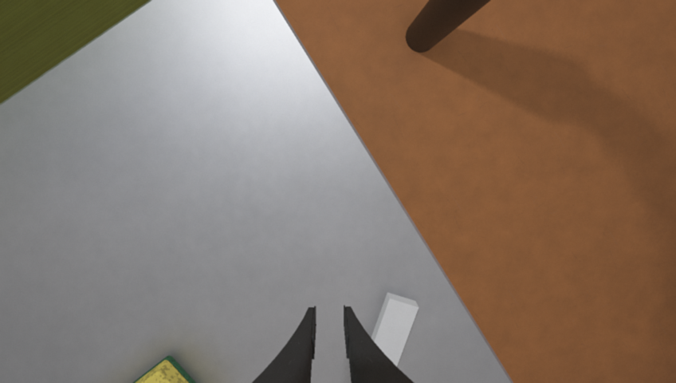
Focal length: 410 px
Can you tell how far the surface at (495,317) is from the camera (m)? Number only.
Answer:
1.303
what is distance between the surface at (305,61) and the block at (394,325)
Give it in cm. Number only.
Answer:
22.0
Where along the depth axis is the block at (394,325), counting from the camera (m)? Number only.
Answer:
0.328
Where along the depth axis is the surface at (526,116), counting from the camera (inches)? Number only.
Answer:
47.6
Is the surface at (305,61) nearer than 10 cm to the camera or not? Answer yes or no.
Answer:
no
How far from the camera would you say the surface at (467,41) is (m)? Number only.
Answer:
1.174
